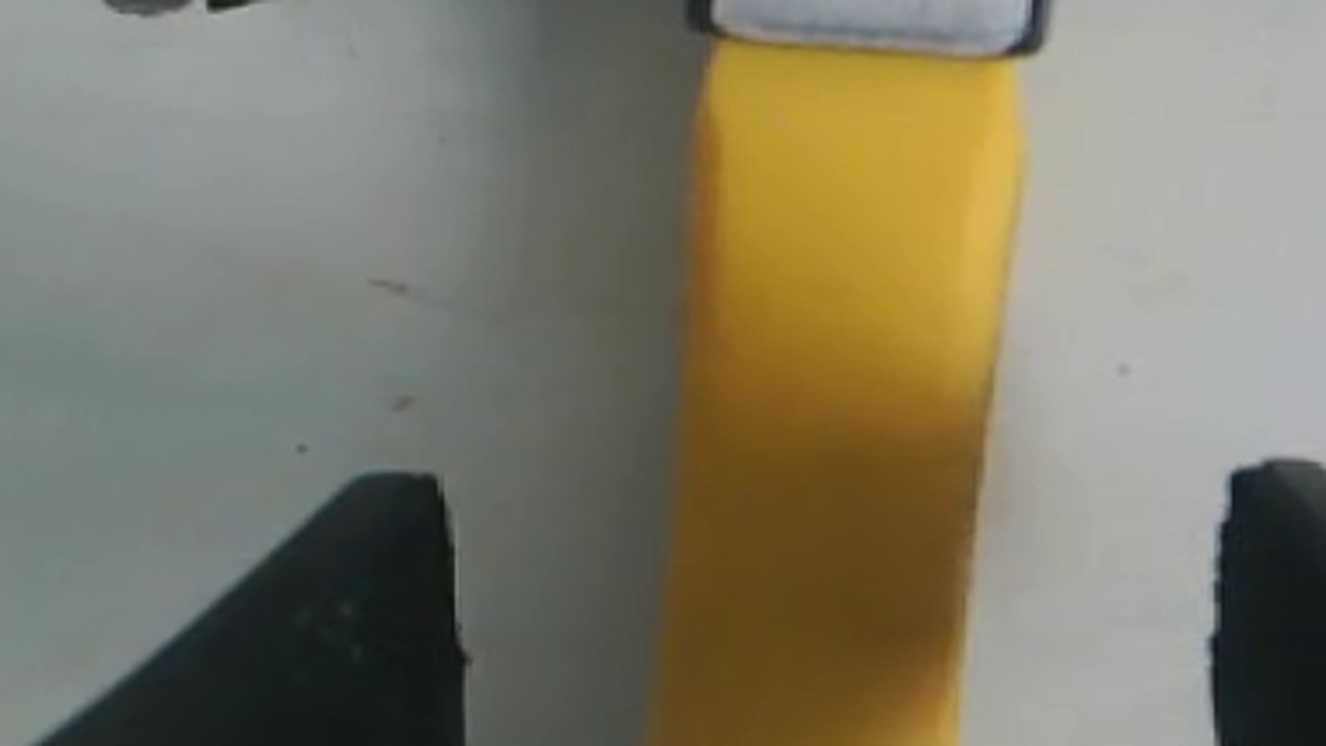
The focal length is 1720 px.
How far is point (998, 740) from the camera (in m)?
0.151
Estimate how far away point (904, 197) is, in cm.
11.9
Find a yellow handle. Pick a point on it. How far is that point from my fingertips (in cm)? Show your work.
Where the fingertips would meet: pixel (842, 602), depth ≈ 12.0 cm
Yellow handle: pixel (827, 502), depth ≈ 12.3 cm
Forward = object depth - fingertip depth = 12.3 - 12.0 = 0.3 cm
Right of the fingertips ≈ -0.1 cm
Down from the fingertips ≈ -0.6 cm
Straight-line distance = sqrt(forward^2 + right^2 + down^2) = sqrt(0.3^2 + (-0.1)^2 + (-0.6)^2) = 0.7 cm
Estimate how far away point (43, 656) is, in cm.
15.9
